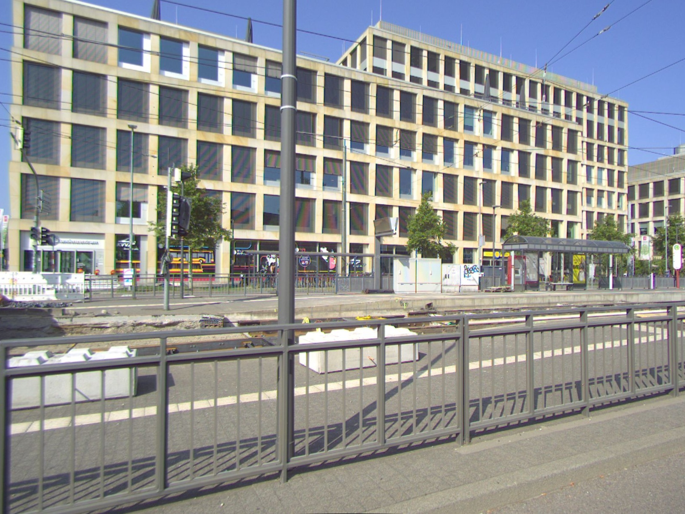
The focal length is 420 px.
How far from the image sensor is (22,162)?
29130 mm

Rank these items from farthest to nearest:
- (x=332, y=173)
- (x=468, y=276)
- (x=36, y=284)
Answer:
(x=332, y=173), (x=468, y=276), (x=36, y=284)

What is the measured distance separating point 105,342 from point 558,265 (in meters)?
24.2

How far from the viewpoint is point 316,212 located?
1498 inches

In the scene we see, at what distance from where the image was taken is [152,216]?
32.4 meters

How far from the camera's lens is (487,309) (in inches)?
634

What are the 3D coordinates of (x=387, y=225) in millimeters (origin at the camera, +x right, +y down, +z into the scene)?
(2077, -1398, 19241)

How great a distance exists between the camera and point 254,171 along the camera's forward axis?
35.8m

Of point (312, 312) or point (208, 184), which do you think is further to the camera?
point (208, 184)

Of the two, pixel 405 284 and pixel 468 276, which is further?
pixel 468 276

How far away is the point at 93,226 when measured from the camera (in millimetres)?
30825

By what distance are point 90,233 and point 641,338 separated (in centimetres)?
3353

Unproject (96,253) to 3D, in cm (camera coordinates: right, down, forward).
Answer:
(-1782, -21, 3120)

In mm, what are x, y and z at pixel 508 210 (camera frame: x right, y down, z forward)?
(19048, -5102, 47876)

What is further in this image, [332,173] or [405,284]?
[332,173]

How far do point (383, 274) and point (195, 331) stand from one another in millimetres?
10584

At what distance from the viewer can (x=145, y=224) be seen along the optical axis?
32.2m

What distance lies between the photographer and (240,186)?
35.2m

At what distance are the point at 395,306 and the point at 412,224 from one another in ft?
63.6

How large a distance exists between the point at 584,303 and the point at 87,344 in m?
18.9

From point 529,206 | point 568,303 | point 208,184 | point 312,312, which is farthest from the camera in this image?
point 529,206

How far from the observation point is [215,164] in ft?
114

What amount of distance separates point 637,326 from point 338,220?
31541mm
